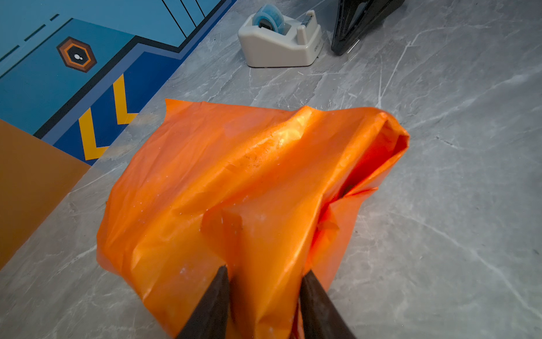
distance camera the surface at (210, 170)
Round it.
about 5 in
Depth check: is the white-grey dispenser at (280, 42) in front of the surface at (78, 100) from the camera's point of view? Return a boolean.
true
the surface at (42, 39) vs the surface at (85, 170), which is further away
the surface at (85, 170)
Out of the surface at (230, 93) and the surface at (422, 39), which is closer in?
the surface at (422, 39)
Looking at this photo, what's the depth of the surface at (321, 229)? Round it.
about 4 in
